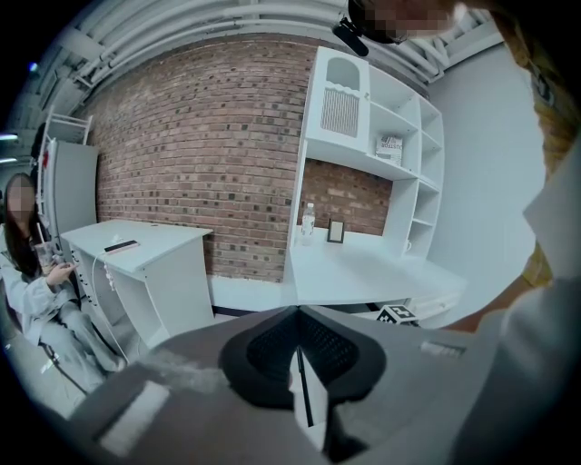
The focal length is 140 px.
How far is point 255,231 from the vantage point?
0.91 m

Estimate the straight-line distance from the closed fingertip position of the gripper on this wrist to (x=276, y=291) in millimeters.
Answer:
1003

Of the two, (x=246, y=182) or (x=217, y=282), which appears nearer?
(x=246, y=182)

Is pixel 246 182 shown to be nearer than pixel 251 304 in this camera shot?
Yes

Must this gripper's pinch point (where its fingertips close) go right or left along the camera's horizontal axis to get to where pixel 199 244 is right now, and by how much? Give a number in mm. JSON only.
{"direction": "left", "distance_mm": 585}

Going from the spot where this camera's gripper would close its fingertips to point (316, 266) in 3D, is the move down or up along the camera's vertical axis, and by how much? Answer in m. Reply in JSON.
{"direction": "down", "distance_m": 0.067}

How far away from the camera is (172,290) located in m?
0.48

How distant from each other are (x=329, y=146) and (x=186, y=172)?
93.3 cm

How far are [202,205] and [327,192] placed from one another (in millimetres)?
859

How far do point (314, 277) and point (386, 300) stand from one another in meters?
0.24

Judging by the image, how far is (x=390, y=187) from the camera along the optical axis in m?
0.92

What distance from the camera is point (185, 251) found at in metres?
0.59

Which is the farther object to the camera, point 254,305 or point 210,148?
point 254,305

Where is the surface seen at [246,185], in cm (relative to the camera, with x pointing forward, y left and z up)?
(83.2, 31.0, 31.8)

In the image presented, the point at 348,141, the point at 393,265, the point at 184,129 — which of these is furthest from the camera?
the point at 184,129

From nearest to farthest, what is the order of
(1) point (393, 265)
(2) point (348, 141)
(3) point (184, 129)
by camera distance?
(2) point (348, 141)
(1) point (393, 265)
(3) point (184, 129)

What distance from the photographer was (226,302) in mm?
1003

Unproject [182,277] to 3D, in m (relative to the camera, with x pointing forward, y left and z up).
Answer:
(0.564, 0.571, -0.219)

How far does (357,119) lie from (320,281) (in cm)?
73.2

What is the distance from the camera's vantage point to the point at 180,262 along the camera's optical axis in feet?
1.81

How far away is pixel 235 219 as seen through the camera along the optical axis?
877 mm

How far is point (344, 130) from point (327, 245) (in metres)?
0.61

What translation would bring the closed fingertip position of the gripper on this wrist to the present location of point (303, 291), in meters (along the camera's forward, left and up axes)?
(0.231, -0.017, -0.095)

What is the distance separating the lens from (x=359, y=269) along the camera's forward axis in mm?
525

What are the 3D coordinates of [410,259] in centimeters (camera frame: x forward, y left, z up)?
(74.0, -77.5, -16.5)

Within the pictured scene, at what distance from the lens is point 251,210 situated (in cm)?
87.3

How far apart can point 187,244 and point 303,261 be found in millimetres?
601
